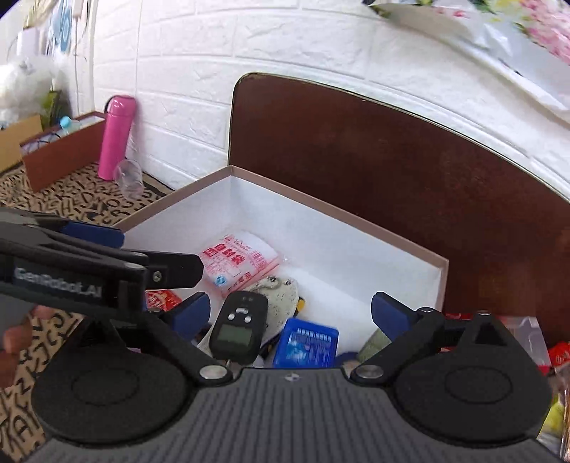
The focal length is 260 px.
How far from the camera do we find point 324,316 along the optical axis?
1.042ft

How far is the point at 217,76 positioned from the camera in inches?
13.45

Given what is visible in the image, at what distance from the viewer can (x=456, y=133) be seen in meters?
0.208

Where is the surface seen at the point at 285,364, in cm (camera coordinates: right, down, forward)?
(-0.6, 11.7, 21.1)

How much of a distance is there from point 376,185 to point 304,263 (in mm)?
148

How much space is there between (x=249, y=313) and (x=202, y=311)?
0.144m

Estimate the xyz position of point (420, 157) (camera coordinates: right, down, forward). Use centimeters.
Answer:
(12.9, -7.4, 24.0)

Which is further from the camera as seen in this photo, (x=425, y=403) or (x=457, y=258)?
(x=457, y=258)

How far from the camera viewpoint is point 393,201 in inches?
10.91

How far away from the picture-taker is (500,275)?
0.233 meters

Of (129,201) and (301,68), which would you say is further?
(129,201)

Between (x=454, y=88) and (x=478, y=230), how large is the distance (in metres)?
0.150

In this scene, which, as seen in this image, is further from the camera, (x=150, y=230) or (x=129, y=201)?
(x=129, y=201)

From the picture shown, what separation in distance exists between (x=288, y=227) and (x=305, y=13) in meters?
0.275

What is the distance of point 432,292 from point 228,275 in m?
0.230

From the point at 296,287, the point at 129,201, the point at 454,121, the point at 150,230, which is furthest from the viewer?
the point at 129,201

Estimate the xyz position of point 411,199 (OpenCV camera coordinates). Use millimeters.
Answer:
(127, -33, 264)

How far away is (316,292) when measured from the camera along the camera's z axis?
1.132 ft

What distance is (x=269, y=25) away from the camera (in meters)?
0.265

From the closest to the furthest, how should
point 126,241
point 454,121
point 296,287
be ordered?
point 454,121 → point 126,241 → point 296,287

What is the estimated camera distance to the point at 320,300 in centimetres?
33.6

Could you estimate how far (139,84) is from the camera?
0.441 metres

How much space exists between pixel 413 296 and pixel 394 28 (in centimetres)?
30.2
